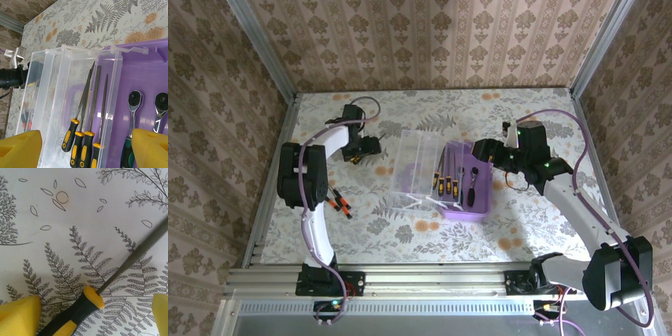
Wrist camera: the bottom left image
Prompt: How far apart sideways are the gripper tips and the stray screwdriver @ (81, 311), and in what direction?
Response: 1.1 centimeters to the left

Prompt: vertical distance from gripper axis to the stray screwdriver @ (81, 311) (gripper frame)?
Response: 0.4 centimeters down

